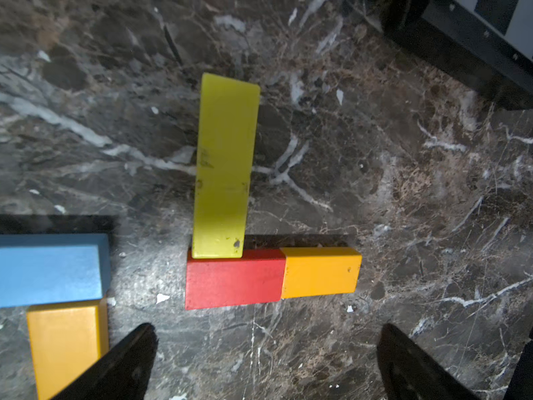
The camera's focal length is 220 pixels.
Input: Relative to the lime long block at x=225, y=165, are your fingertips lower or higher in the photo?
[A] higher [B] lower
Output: [B] lower
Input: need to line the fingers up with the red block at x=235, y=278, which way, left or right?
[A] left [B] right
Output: [A] left
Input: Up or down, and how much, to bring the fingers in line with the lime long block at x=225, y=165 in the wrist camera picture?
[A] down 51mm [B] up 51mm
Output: [B] up 51mm
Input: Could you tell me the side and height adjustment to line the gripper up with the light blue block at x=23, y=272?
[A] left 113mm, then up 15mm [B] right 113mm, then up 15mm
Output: [A] left 113mm, then up 15mm
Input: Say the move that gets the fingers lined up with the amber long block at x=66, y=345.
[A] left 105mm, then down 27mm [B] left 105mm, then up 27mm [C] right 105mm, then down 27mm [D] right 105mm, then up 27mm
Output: [A] left 105mm, then down 27mm
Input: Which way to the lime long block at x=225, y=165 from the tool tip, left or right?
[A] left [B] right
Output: [A] left
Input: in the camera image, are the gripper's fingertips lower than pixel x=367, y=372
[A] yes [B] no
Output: [B] no
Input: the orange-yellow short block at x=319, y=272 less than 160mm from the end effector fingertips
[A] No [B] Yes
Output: [B] Yes
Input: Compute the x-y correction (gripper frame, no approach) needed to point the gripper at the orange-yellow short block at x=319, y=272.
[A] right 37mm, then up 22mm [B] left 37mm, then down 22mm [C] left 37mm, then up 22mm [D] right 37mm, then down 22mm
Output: [D] right 37mm, then down 22mm
